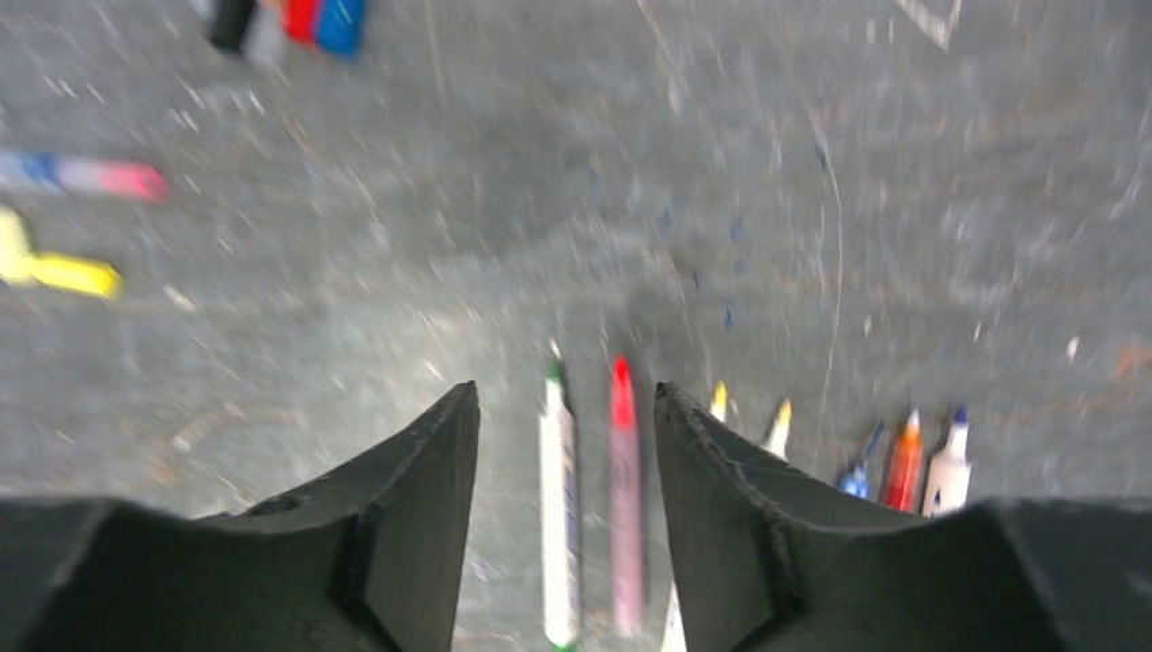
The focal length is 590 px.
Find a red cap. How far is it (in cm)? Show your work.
Pixel: (621, 374)
Opposite edges: (623, 356), (623, 428)
Size in the image = 428 − 356 = 72 px
Physical size ≈ 2.8 cm
Distance from the camera = focal length × physical size / size in the image = 590 × 2.8 / 72 = 22.9 cm
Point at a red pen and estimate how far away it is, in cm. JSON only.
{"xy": [625, 438], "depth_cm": 22.8}
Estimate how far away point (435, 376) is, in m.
0.239
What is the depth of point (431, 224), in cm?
23.9
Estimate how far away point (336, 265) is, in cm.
24.3
